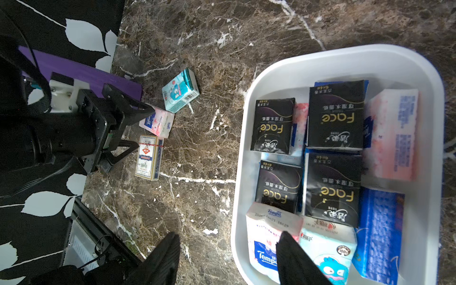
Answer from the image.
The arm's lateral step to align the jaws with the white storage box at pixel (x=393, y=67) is 6.0 in right.
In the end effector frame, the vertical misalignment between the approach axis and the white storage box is 3.3 in up.
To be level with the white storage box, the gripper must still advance 3.9 in.
